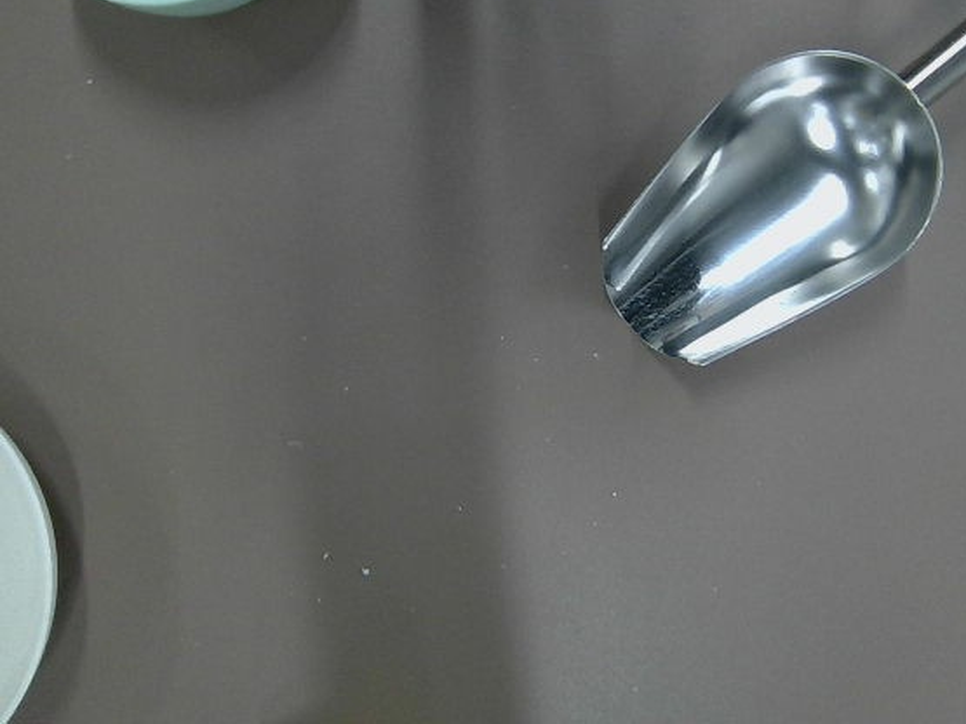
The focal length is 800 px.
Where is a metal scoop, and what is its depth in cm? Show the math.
Position in the image: (784, 211)
Edge pixels: (799, 54), (935, 206)
Span in the image = √((935 − 799)² + (206 − 54)²) = 204 px
Real span ≈ 8.1 cm
Distance from the camera = focal length × real span ÷ span in the image = 800 × 8.1 ÷ 204 = 31.8 cm
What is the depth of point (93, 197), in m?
0.374
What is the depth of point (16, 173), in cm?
37.6
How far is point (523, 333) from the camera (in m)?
0.365
